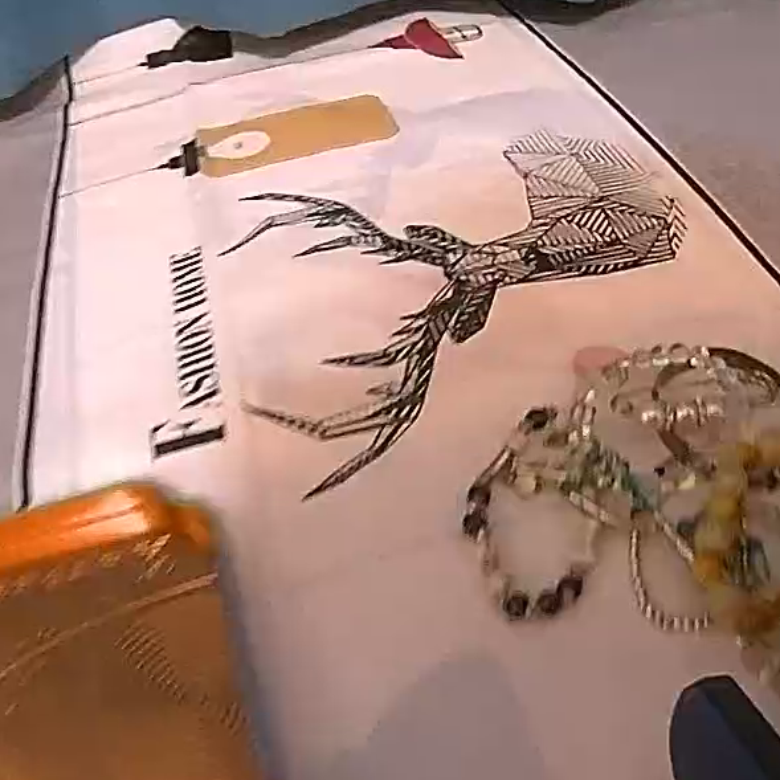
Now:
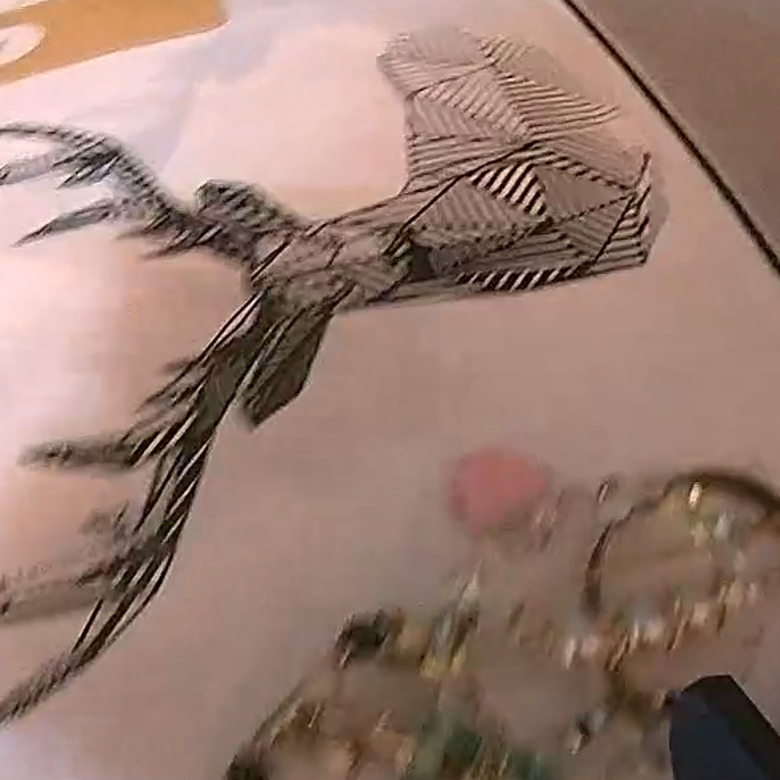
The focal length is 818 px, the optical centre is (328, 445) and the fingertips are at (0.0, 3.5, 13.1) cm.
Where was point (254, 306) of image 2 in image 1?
[451, 286]
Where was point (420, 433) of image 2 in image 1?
[553, 342]
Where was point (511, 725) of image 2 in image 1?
[620, 459]
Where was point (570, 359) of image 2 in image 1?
[633, 303]
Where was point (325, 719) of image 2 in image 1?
[518, 464]
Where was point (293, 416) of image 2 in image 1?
[481, 337]
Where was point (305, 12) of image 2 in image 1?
[449, 125]
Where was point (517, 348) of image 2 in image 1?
[604, 301]
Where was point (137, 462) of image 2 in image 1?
[394, 362]
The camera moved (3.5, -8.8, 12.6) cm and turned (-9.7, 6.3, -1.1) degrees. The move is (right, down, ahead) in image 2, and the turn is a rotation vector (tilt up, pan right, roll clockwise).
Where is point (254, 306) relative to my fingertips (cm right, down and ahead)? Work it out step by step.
Match in image 1: (451, 286)
Lens distortion: small
With the camera's turn undone = (451, 286) rotated by (9.7, -6.3, 1.1) degrees = (368, 140)
Shift in y = 140 − 306 = -166 px
Pixels from centre = 140 − 445 = -305 px
Depth = (focal length × move down − pixels from centre × move ahead) ÷ shift = (818 × (-8.8) − (-305) × 12.6) ÷ (-166) = (-7198.4 − (-3843)) ÷ (-166) = -3355.4 ÷ (-166) = 20.2 cm
Right of the camera = (x − centre x) × depth ÷ focal length = (254 − 328) × 20.2 ÷ 818 = -1.8 cm
Down from the camera = (y − centre y) × depth ÷ focal length = (306 − 445) × 20.2 ÷ 818 = -3.4 cm
Offset = (right, down, depth) − fingertips = (-1.8, -3.4, 20.2) − (0.0, 3.5, 13.1) = (-1.8, -6.9, 7.1) cm
Is that point where the fingertips would close? no
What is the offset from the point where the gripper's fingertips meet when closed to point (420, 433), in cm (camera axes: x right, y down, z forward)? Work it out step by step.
Match in image 1: (553, 342)
Lens distortion: small
With the camera's turn undone = (553, 342) rotated by (9.7, -6.3, 1.1) degrees = (468, 205)
Shift in y = 205 − 433 = -228 px
Pixels from centre = 205 − 445 = -240 px
Depth = (focal length × move down − pixels from centre × move ahead) ÷ shift = (818 × (-8.8) − (-240) × 12.6) ÷ (-228) = (-7198.4 − (-3024)) ÷ (-228) = -4174.4 ÷ (-228) = 18.3 cm
Right of the camera = (x − centre x) × depth ÷ focal length = (420 − 328) × 18.3 ÷ 818 = 2.1 cm
Down from the camera = (y − centre y) × depth ÷ focal length = (433 − 445) × 18.3 ÷ 818 = -0.3 cm
Offset = (right, down, depth) − fingertips = (2.1, -0.3, 18.3) − (0.0, 3.5, 13.1) = (2.1, -3.8, 5.2) cm
Is that point where the fingertips would close? no
